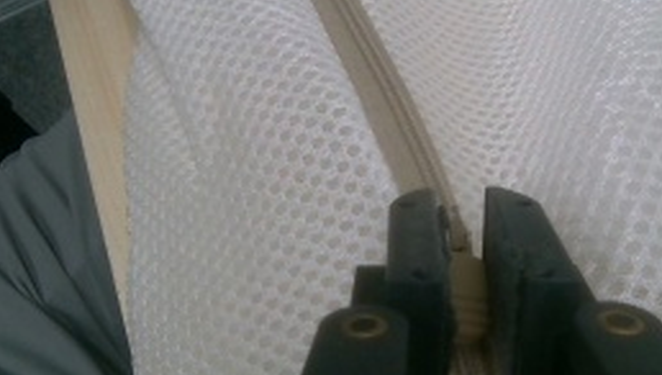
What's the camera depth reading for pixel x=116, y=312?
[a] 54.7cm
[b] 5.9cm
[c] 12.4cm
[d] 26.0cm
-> [d]
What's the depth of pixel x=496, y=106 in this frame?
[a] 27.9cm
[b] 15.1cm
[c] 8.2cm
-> [b]
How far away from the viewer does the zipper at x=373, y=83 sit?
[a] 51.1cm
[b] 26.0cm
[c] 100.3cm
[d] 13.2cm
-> [d]
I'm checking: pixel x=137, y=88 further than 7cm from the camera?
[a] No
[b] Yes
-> [b]
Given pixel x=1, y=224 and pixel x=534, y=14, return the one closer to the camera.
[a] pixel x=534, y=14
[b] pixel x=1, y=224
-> [a]
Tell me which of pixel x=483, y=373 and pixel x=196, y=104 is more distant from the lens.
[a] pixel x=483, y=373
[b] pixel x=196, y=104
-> [b]
